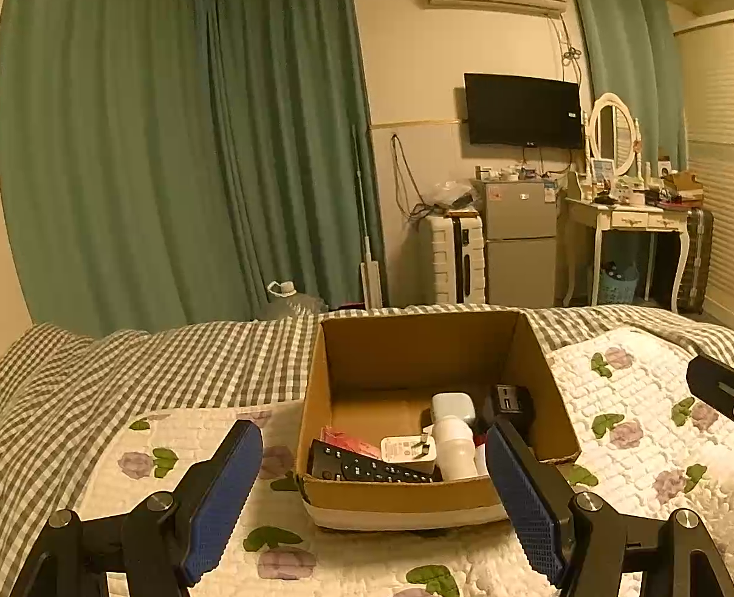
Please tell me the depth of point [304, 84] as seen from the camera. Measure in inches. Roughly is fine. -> 77
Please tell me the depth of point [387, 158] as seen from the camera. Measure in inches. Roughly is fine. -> 83
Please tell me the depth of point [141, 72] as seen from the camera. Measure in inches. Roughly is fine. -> 48
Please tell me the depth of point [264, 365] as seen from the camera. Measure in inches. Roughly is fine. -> 21
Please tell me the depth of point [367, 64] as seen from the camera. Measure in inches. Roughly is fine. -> 76
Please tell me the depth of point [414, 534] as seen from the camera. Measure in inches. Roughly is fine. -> 11
